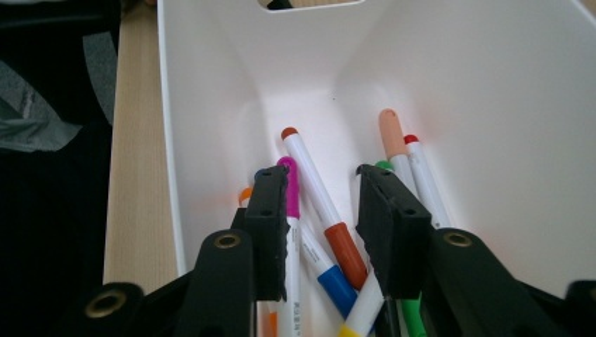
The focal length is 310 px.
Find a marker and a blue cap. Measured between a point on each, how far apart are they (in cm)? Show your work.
Marker: pixel (338, 236), depth ≈ 21.2 cm
Blue cap: pixel (332, 280), depth ≈ 19.9 cm
Difference across the image ≈ 2.6 cm
Depth difference = 21.2 - 19.9 = 1.3 cm
Total distance = √(difference across the image² + depth difference²) = √(2.6² + 1.3²) = 2.9 cm
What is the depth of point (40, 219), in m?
0.267
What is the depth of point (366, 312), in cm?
18.1
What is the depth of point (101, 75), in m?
0.406
